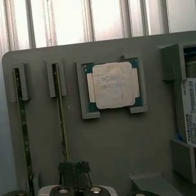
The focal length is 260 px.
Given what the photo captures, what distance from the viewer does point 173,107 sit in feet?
0.911

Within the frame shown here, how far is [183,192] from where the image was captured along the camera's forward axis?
288 mm

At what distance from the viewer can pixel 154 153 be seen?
0.278 meters

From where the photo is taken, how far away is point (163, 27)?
282 millimetres

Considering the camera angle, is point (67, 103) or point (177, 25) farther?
point (177, 25)

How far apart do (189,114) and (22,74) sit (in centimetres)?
15.5

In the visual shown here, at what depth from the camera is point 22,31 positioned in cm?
25.7

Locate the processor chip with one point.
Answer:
(113, 85)

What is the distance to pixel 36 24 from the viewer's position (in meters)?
0.259

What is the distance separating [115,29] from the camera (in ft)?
0.891

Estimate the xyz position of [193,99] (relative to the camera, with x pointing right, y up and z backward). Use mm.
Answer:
(81, -1, -236)

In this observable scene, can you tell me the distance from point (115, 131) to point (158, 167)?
0.059 metres

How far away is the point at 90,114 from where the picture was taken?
0.832ft

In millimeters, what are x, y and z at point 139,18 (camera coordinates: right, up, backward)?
(43, 83, -276)

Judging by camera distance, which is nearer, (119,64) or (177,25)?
(119,64)

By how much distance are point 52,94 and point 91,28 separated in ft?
0.274

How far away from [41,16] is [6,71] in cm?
6.8
